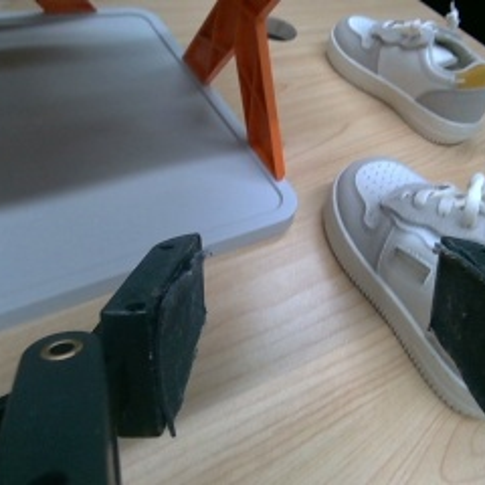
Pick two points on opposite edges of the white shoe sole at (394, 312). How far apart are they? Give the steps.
Physical span ≈ 13.1 cm
Edges: (325, 204), (457, 410)
Apparent span = √((457 − 325)² + (410 − 204)²) = 245 px
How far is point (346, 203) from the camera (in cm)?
25.3
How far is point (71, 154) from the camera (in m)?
0.260
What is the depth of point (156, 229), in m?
0.238
